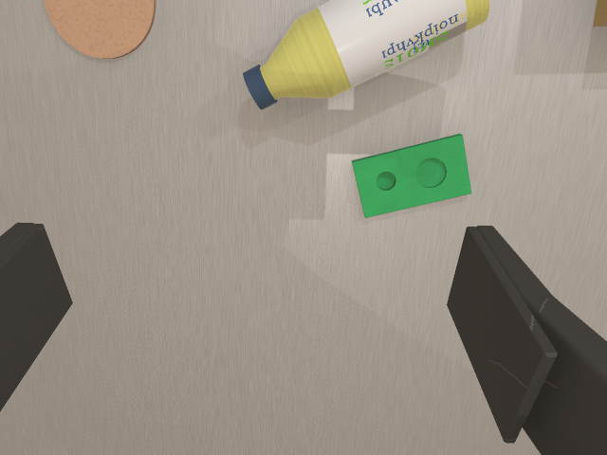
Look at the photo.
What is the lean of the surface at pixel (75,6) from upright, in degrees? Around 90 degrees.
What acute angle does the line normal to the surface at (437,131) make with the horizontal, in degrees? Around 90 degrees.
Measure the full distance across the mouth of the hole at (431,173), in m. Around 0.025 metres.
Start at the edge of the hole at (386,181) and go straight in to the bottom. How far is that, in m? Around 0.007 metres.
